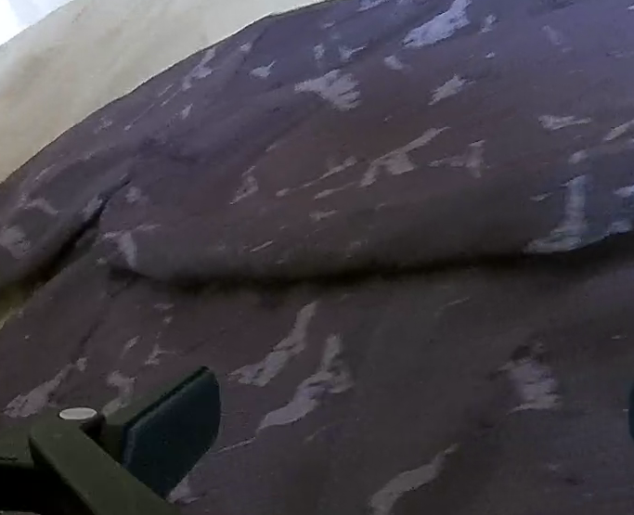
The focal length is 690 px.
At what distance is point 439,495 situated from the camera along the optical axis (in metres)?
0.15

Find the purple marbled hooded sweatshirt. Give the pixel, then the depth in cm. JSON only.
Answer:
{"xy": [605, 128], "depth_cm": 20.8}

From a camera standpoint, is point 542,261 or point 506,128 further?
point 506,128

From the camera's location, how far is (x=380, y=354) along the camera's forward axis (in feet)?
0.65

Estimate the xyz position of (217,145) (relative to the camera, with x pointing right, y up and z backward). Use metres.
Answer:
(-0.049, 0.054, -0.332)

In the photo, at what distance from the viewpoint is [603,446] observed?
139mm

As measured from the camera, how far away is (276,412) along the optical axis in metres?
0.20

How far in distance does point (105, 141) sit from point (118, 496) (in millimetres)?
334

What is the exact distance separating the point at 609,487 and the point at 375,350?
83mm

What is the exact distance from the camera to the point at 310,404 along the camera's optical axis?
7.71 inches

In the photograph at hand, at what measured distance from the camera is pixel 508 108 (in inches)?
9.76

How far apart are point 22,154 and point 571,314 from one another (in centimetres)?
45.5

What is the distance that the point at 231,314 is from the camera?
24.4 cm

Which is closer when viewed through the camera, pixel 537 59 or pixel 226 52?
pixel 537 59

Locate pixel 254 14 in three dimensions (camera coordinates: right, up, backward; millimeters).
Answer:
(-48, 172, -471)

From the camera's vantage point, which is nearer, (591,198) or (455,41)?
(591,198)

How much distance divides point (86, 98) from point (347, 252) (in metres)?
0.37

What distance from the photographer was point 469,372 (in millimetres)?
174
